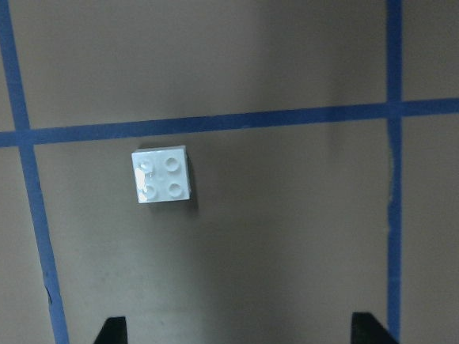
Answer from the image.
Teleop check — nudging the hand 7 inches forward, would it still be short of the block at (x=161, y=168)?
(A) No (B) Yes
(A)

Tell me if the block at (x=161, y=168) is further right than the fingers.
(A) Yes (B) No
(B)

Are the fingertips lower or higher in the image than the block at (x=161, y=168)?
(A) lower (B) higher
(A)

